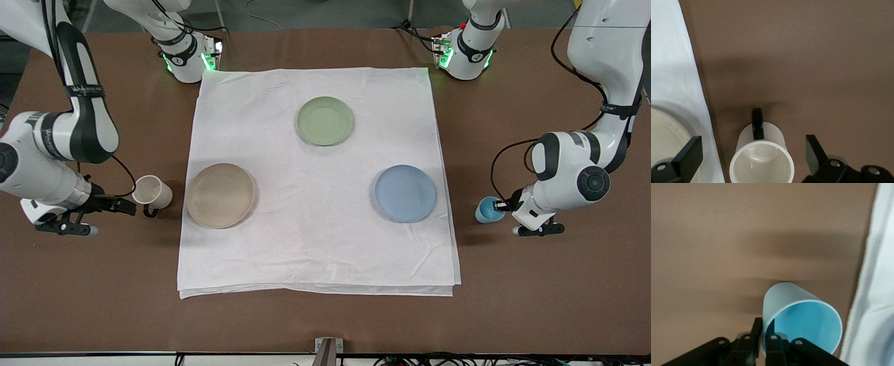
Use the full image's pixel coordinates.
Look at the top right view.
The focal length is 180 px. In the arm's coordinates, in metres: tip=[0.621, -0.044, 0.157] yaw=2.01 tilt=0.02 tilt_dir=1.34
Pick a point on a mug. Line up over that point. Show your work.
Mug: at (762, 157)
Spot straight below the gripper: (757, 96)
Gap right in the image: about 0.007 m
Gap up in the image: about -0.122 m
Image right, in the arm's axes = (cos(yaw), sin(yaw)) = (cos(2.01), sin(2.01)) = (-0.425, 0.905)
Image up, in the arm's axes = (-sin(yaw), cos(yaw)) = (-0.905, -0.425)
Move = gap right * image right + gap up * image up = 0.007 * (-0.425, 0.905) + (-0.122) * (-0.905, -0.425) = (0.107, 0.058) m
New position = tip + move = (0.621, -0.044) + (0.107, 0.058) = (0.728, 0.014) m
Length of the move = sqrt(0.107^2 + 0.058^2) = 0.122 m
Lined up to begin with (within 0.02 m)? 0.122 >= 0.02, so no
